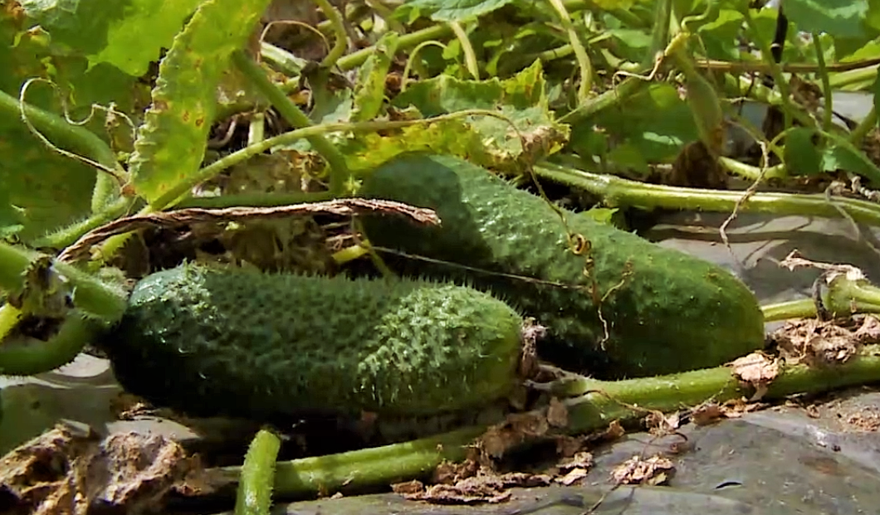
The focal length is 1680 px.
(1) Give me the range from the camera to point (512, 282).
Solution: 0.544 m.
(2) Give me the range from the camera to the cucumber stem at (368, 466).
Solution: 0.485 m.
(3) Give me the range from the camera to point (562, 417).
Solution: 0.501 m.
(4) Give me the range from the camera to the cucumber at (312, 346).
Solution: 0.496 m.
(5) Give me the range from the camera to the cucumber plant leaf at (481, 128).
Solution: 0.609 m.
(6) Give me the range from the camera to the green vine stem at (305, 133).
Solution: 0.549 m.
